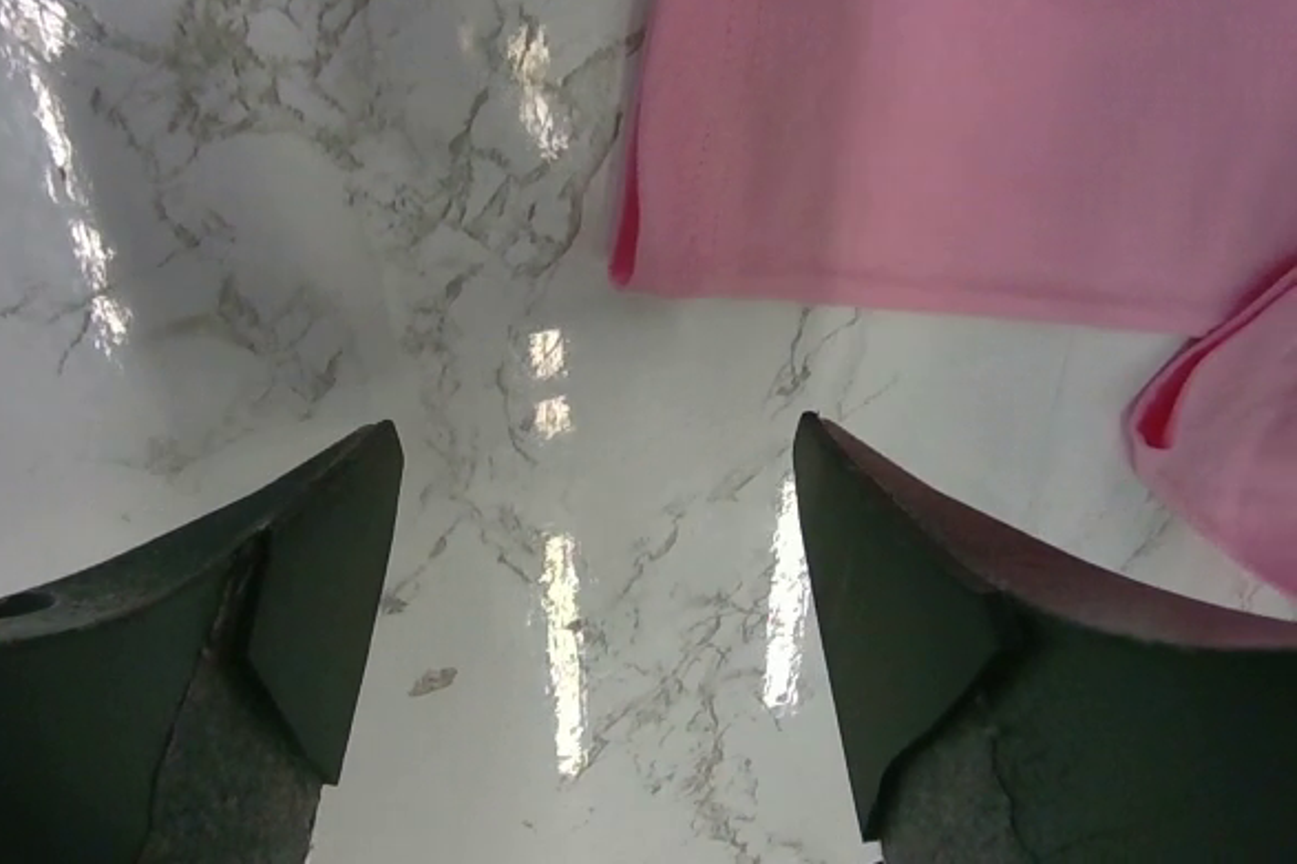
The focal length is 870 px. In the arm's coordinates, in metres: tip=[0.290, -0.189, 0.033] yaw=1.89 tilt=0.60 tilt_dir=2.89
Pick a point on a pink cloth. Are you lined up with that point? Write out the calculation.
Pink cloth: pixel (971, 58)
Going straight down, the gripper lands at: (550, 389)
Offset right in the picture ≈ 0.090 m
Offset up in the picture ≈ 0.060 m
Picture right, in the arm's axes = (cos(yaw), sin(yaw)) = (cos(1.89), sin(1.89)) = (-0.314, 0.949)
Picture up, in the arm's axes = (-sin(yaw), cos(yaw)) = (-0.949, -0.314)
Move = offset right · picture right + offset up · picture up = 0.090 · (-0.314, 0.949) + 0.060 · (-0.949, -0.314) = (-0.085, 0.067) m
Goal = tip + move = (0.290, -0.189) + (-0.085, 0.067) = (0.205, -0.122) m
Length of the move = √((-0.085)² + 0.067²) = 0.108 m
Lined up (within 0.02 m)? 0.108 ≥ 0.02, so no
